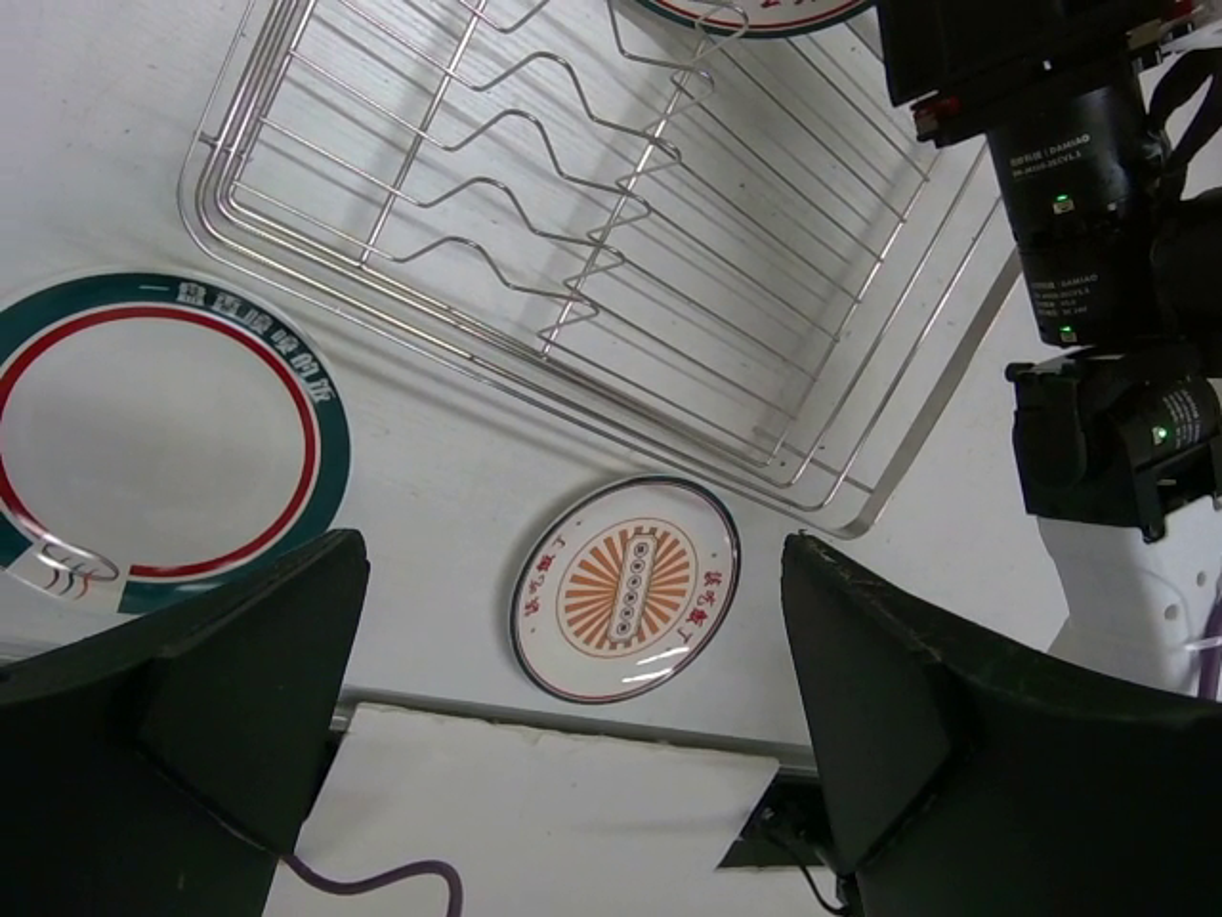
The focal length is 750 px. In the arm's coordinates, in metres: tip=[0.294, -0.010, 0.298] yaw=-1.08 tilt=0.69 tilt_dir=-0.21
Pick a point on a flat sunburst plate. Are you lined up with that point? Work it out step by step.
Flat sunburst plate: pixel (623, 589)
Spot straight below the gripper: (331, 316)
Error right in the image ≈ 0.175 m
Error up in the image ≈ -0.212 m
Image right, in the arm's axes = (cos(yaw), sin(yaw)) = (cos(-1.08), sin(-1.08)) = (0.471, -0.882)
Image up, in the arm's axes = (-sin(yaw), cos(yaw)) = (0.882, 0.471)
Move = error right * image right + error up * image up = 0.175 * (0.471, -0.882) + (-0.212) * (0.882, 0.471) = (-0.105, -0.254) m
New position = tip + move = (0.294, -0.010) + (-0.105, -0.254) = (0.189, -0.264) m
Distance to move = sqrt((-0.105)^2 + (-0.254)^2) = 0.275 m
Lined up (within 0.02 m)? 0.275 >= 0.02, so no
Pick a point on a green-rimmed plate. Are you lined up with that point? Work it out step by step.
Green-rimmed plate: pixel (163, 440)
Spot straight below the gripper: (331, 316)
Error right in the image ≈ -0.089 m
Error up in the image ≈ -0.054 m
Image right, in the arm's axes = (cos(yaw), sin(yaw)) = (cos(-1.08), sin(-1.08)) = (0.471, -0.882)
Image up, in the arm's axes = (-sin(yaw), cos(yaw)) = (0.882, 0.471)
Move = error right * image right + error up * image up = -0.089 * (0.471, -0.882) + (-0.054) * (0.882, 0.471) = (-0.090, 0.053) m
New position = tip + move = (0.294, -0.010) + (-0.090, 0.053) = (0.204, 0.043) m
Distance to move = sqrt((-0.090)^2 + 0.053^2) = 0.104 m
Lined up (within 0.02 m)? 0.104 >= 0.02, so no
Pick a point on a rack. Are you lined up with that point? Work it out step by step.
Rack: pixel (573, 268)
Spot straight below the gripper: (331, 316)
Error right in the image ≈ 0.138 m
Error up in the image ≈ 0.016 m
Image right, in the arm's axes = (cos(yaw), sin(yaw)) = (cos(-1.08), sin(-1.08)) = (0.471, -0.882)
Image up, in the arm's axes = (-sin(yaw), cos(yaw)) = (0.882, 0.471)
Move = error right * image right + error up * image up = 0.138 * (0.471, -0.882) + 0.016 * (0.882, 0.471) = (0.079, -0.114) m
New position = tip + move = (0.294, -0.010) + (0.079, -0.114) = (0.373, -0.124) m
Distance to move = sqrt(0.079^2 + (-0.114)^2) = 0.139 m
Lined up (within 0.02 m)? 0.139 >= 0.02, so no
